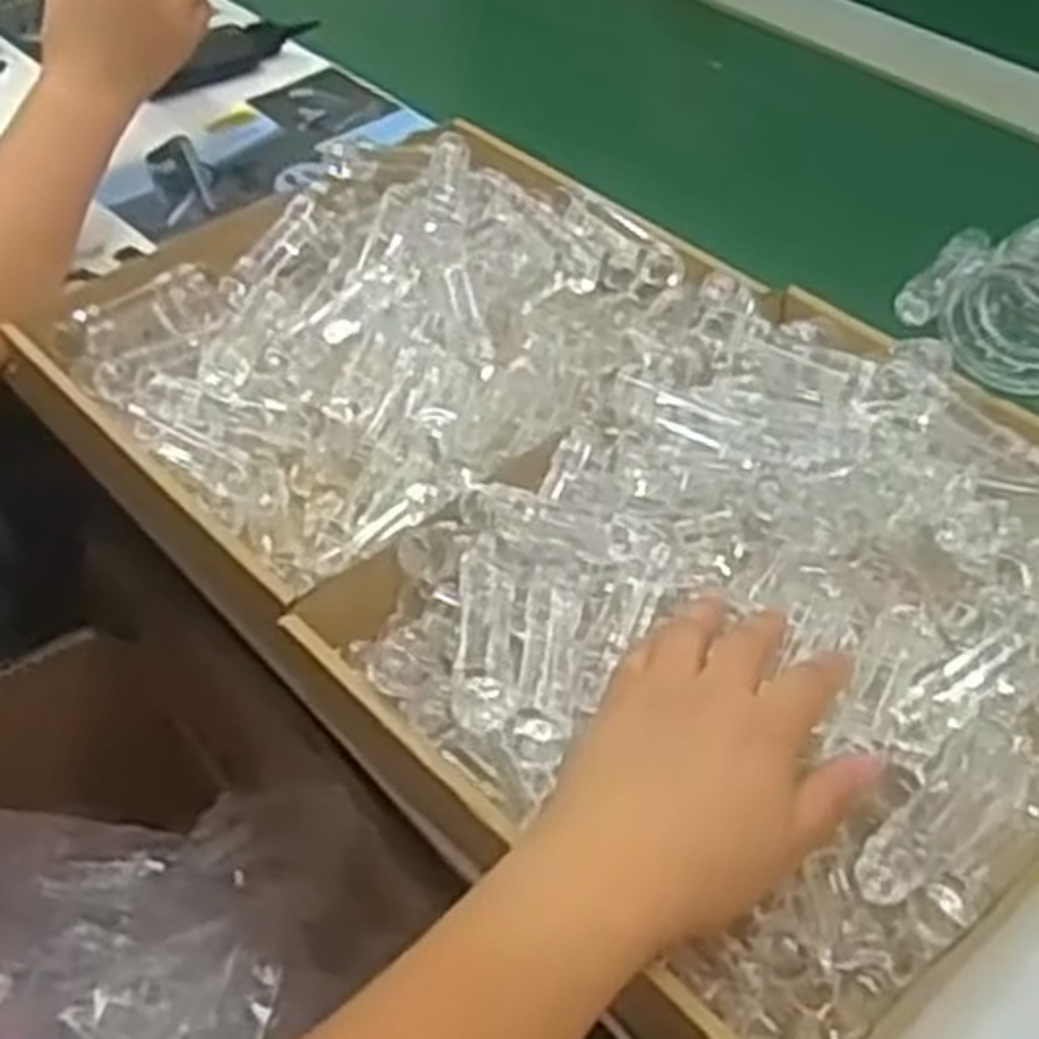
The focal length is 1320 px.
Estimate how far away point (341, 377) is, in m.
0.661
